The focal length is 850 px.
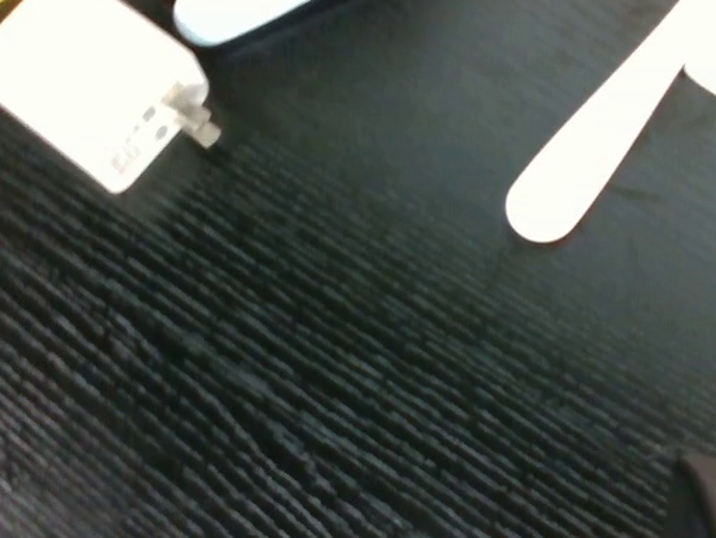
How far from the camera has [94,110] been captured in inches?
10.22

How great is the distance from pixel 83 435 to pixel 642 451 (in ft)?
0.542

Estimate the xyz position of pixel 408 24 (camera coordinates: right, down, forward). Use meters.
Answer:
(0.017, -0.083, 0.294)

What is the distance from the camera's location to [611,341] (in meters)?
0.257

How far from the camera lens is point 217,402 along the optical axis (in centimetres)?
25.9

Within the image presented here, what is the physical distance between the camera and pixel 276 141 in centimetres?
28.4

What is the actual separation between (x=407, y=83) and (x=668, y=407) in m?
0.133

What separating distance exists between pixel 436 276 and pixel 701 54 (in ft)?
0.372

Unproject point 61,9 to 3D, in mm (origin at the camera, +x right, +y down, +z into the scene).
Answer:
(-90, -79, 269)

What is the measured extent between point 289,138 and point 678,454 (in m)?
0.156

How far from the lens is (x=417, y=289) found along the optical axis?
0.265 m

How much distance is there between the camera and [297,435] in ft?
0.835

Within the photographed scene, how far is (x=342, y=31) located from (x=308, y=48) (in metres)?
0.013

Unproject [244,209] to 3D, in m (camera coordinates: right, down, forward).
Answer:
(-0.037, -0.019, 0.277)

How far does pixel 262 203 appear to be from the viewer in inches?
10.91

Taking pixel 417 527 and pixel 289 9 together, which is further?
pixel 289 9

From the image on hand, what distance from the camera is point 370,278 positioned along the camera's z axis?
267 millimetres

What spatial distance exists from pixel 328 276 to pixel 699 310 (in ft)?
0.375

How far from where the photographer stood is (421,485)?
0.813ft
